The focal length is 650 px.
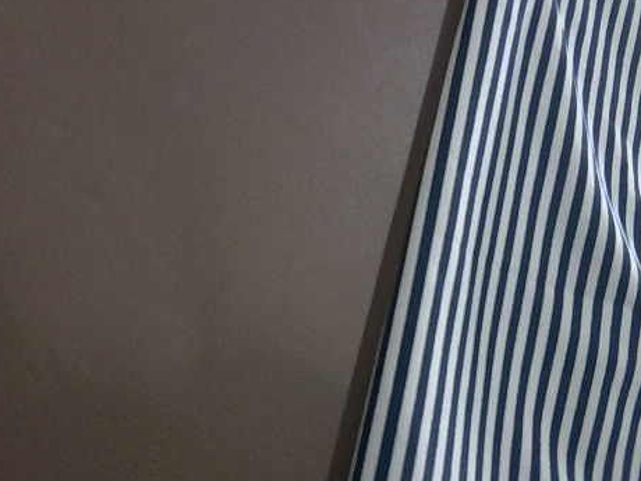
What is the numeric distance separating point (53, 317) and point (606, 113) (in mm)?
178

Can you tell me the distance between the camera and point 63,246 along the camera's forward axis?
144mm

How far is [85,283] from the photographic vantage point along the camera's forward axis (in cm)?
14.4

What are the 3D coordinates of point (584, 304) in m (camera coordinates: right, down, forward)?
(0.079, 0.019, 0.189)

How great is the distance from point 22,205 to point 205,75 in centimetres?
5.2

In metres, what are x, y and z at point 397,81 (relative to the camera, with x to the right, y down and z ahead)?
(0.022, -0.045, 0.184)

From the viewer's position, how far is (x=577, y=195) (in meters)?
0.192

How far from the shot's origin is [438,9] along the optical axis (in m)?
0.194

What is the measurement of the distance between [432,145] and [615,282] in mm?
70

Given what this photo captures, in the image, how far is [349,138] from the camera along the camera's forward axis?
175 mm

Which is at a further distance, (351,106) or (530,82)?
(530,82)

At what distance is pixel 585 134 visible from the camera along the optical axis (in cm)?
20.1

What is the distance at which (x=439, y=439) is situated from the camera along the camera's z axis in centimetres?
16.7

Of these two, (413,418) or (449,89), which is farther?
(449,89)

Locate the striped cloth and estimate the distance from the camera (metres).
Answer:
[584, 266], 0.191 metres

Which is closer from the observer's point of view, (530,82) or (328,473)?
(328,473)

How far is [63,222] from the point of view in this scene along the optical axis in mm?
144

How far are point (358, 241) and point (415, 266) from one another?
0.057 feet
